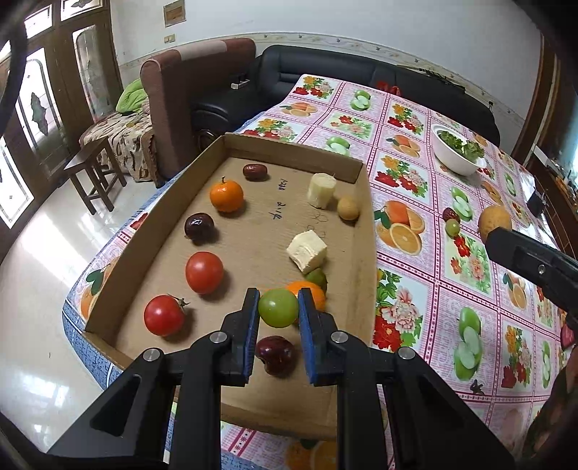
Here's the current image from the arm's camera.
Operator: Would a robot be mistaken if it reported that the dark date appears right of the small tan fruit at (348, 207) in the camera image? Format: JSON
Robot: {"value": "yes"}
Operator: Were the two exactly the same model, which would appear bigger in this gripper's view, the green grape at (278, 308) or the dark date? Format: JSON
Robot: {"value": "the green grape"}
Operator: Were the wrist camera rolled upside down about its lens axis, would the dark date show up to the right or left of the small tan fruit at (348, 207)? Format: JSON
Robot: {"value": "right"}
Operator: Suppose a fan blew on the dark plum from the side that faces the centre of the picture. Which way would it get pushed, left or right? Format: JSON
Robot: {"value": "left"}
